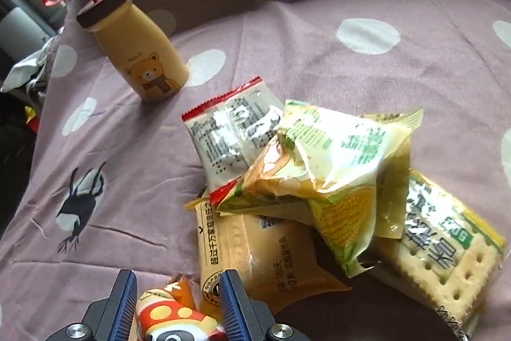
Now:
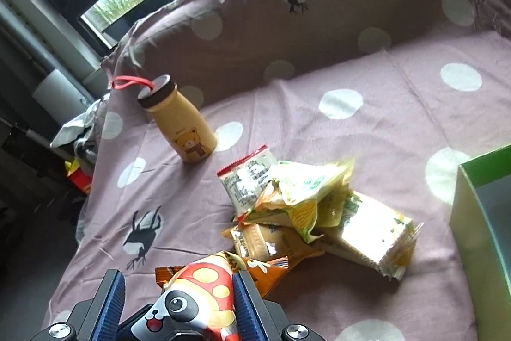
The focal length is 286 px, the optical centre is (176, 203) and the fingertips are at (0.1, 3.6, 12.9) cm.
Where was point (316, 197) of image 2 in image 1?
[374, 179]
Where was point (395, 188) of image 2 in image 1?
[464, 171]
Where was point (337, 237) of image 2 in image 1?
[393, 257]
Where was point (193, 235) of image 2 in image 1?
[144, 210]
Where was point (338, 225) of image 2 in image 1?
[400, 237]
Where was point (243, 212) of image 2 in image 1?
[219, 184]
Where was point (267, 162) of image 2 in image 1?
[263, 101]
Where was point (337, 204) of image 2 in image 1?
[393, 193]
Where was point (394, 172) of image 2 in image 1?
[460, 145]
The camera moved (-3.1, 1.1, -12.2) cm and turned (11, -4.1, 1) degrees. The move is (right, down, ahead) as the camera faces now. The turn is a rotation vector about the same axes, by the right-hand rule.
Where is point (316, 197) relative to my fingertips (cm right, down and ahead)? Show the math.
In image 1: (374, 179)
Lens distortion: significant, but it mostly cancels in the depth
Without the rotation = (374, 179) rotated by (-11, 4.1, -1) degrees = (406, 230)
Disparity in x = 406 - 316 = 90 px
Pixels from centre = 406 - 176 = 230 px
Depth = (focal length * move right - pixels from centre * move ahead) / disparity = (286 * (-3.1) - 230 * (-12.2)) / 90 = (-886.6 - (-2806)) / 90 = 1919.4 / 90 = 21.3 cm
Right of the camera ~ 11.4 cm
Down from the camera ~ -0.6 cm
From the fingertips = (right, down, depth) - fingertips = (11.4, -0.6, 21.3) - (0.1, 3.6, 12.9) = (11.3, -4.2, 8.4) cm
Between the fingers? no
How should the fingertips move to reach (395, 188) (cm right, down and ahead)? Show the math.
In image 1: (464, 171)
Lens distortion: too large to triangulate
Estimated depth ~ 21.5 cm
Right of the camera ~ 21.1 cm
Down from the camera ~ -1.5 cm
From the fingertips = (right, down, depth) - fingertips = (21.1, -1.5, 21.5) - (0.1, 3.6, 12.9) = (21.0, -5.1, 8.6) cm
Between the fingers? no
